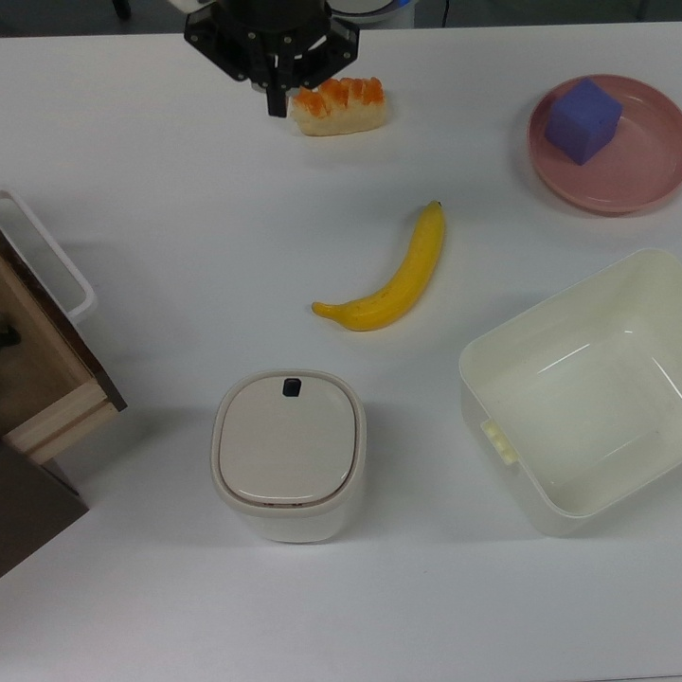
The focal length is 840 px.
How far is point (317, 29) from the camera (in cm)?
60.0
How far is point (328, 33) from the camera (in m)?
0.611
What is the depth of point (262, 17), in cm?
55.4
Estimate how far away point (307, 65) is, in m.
0.651
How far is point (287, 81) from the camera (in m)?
0.651
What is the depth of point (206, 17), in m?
0.602
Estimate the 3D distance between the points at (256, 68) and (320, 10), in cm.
7.8
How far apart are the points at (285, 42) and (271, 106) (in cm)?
9.1
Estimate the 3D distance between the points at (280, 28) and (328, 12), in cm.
5.6
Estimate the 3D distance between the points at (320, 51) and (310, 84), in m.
0.026
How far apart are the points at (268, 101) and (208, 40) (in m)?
0.076
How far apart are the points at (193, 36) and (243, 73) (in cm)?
4.9
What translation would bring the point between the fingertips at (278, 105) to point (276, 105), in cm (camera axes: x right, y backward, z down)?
-0.1, 1.0, 0.3
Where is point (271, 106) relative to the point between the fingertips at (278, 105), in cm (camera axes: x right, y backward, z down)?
-0.3, 1.6, 0.5
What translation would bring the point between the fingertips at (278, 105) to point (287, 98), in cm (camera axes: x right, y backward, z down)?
1.0, 2.0, 0.0
